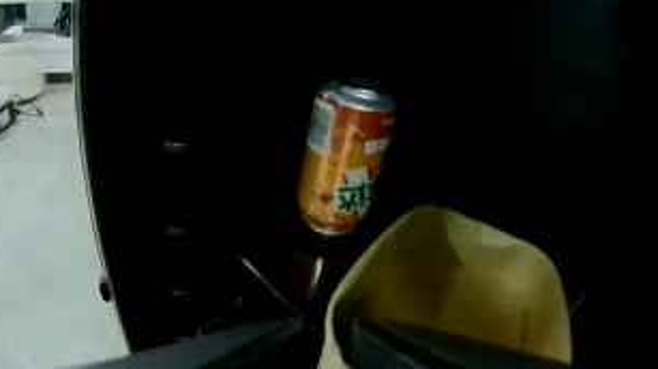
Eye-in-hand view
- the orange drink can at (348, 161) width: 6 cm
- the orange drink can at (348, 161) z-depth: 22 cm
